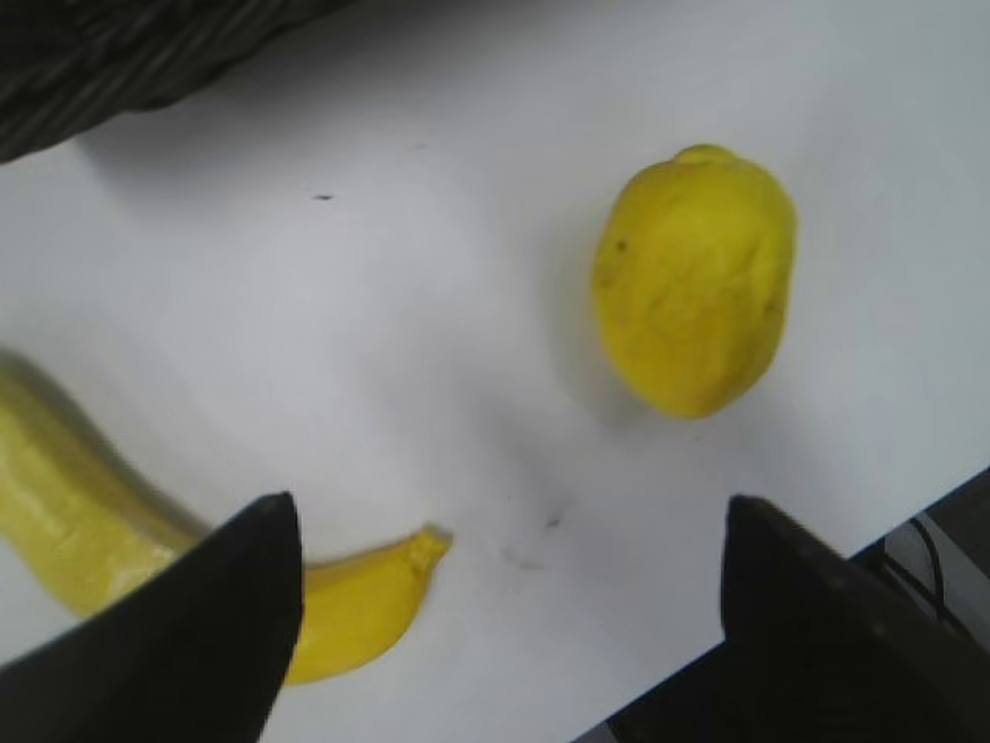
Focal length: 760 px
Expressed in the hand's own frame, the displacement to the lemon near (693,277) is 0.050 m right, 0.019 m up and 0.098 m forward.
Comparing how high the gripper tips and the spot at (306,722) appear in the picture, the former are higher.
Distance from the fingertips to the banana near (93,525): 0.173 m.
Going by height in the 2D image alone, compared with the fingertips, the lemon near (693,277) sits higher.
